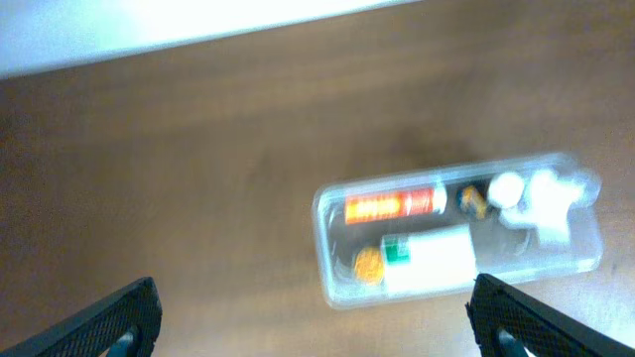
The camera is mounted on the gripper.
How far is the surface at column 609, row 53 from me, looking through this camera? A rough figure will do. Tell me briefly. Maybe 0.50 m.
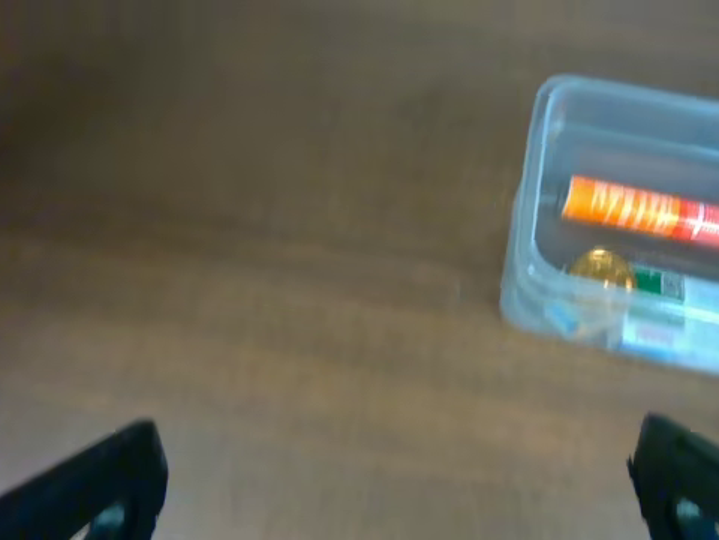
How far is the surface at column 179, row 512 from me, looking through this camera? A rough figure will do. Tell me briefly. Maybe 0.28 m.
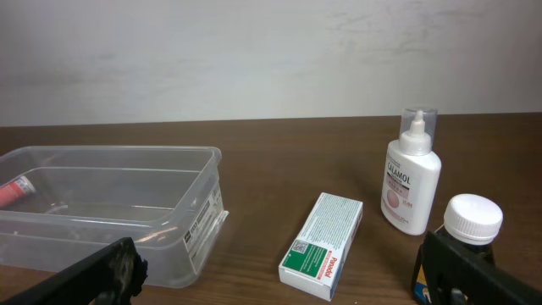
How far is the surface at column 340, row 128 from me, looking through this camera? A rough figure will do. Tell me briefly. Maybe 0.56 m.
